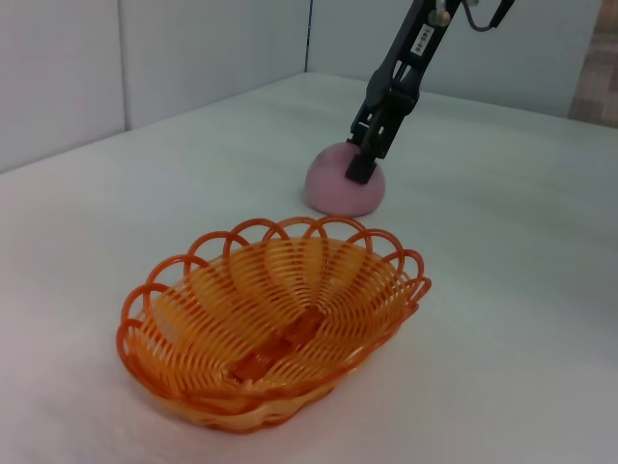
Q1. i need the depth for pixel (421, 159)
A1. 561 mm.

Q2. Point to a pale wall, then give the depth in millimetres.
A2. (194, 58), 606 mm

Q3. Work out how far pixel (409, 388) is from the camera's viewpoint.
A3. 279 mm.

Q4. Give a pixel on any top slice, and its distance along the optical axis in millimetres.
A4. I can't see the top slice here.

